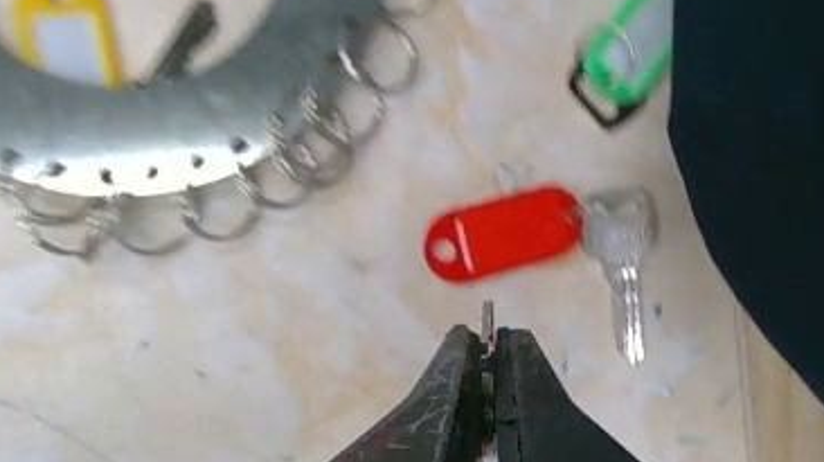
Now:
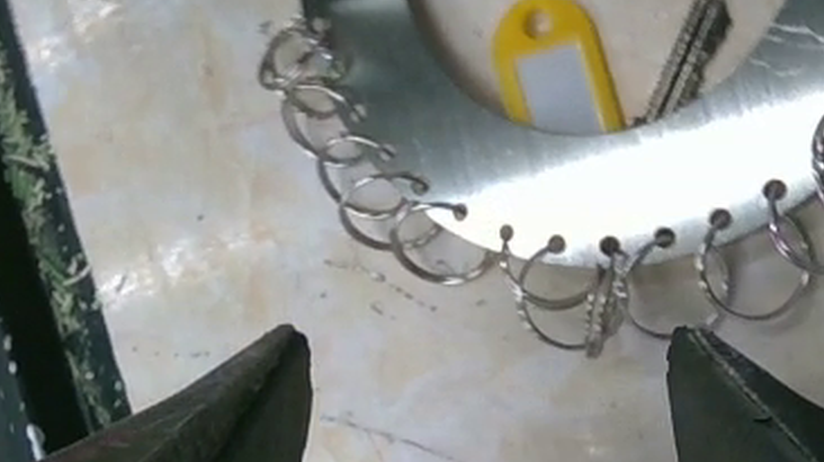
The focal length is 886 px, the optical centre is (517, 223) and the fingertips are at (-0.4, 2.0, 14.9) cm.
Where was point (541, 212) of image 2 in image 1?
[48, 143]
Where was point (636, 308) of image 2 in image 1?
[121, 229]
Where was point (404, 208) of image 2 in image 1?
out of view
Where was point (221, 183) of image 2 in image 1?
out of view
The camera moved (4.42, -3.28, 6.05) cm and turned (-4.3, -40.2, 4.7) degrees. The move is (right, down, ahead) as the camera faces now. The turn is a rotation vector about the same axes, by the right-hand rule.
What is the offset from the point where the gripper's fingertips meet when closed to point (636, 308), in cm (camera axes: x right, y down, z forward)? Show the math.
Same point in image 1: (121, 229)
Lens distortion: small
Corrected for the turn = (121, 229) rotated by (4.3, 40.2, -4.7) degrees = (771, 166)
Shift in y = 166 - 308 = -142 px
Pixels from centre = 166 - 223 = -57 px
Depth = (focal length * move down - pixels from centre * move ahead) / shift = (886 * (-3.28) - (-57) * 6.05) / (-142) = (-2906.08 - (-344.85)) / (-142) = -2561.23 / (-142) = 18.0 cm
Right of the camera = (x - centre x) * depth / focal length = (636 - 517) * 18.0 / 886 = 2.4 cm
Down from the camera = (y - centre y) * depth / focal length = (308 - 223) * 18.0 / 886 = 1.7 cm
From the fingertips = (right, down, depth) - fingertips = (2.4, 1.7, 18.0) - (-0.4, 2.0, 14.9) = (2.8, -0.3, 3.1) cm
Between the fingers? no
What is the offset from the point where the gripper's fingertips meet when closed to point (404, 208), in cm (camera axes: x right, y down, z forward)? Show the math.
Same point in image 1: out of view, so can't triangulate
Depth: about 19.9 cm
Right of the camera = (x - centre x) * depth / focal length = (404 - 517) * 19.9 / 886 = -2.5 cm
Down from the camera = (y - centre y) * depth / focal length = (208 - 223) * 19.9 / 886 = -0.3 cm
From the fingertips = (right, down, depth) - fingertips = (-2.5, -0.3, 19.9) - (-0.4, 2.0, 14.9) = (-2.1, -2.3, 5.0) cm
Between the fingers? no
